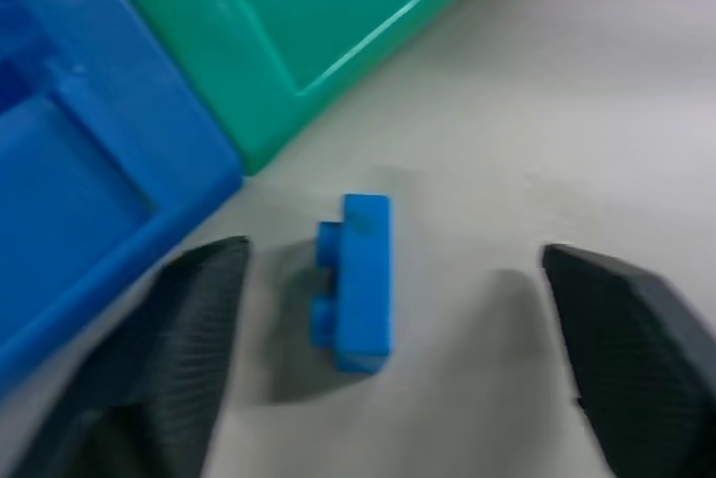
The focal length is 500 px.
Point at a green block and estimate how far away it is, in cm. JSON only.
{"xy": [271, 27], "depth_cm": 8.0}
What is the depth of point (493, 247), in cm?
11.1
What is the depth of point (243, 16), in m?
0.08
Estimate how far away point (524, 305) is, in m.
0.10
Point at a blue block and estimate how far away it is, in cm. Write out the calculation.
Position in the image: (351, 325)
Edge pixels: (351, 194), (351, 370)
Size in pixels = 370 − 194 = 176 px
Real size ≈ 3.4 cm
Depth = focal length × real size ÷ size in pixels = 500 × 3.4 ÷ 176 = 9.7 cm
